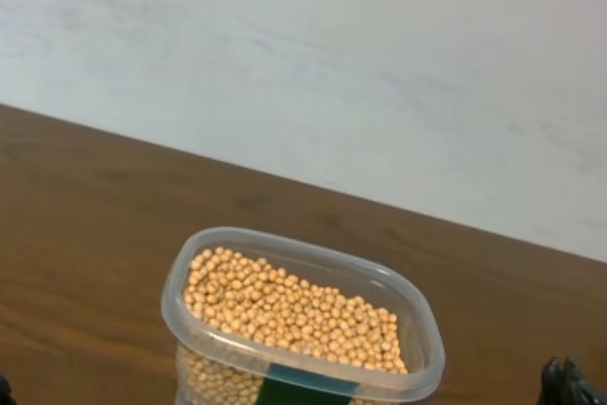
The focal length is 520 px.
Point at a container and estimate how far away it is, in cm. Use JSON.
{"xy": [225, 357], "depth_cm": 25.2}
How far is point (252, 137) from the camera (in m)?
0.605
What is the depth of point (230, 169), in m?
0.601
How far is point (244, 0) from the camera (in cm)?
53.5
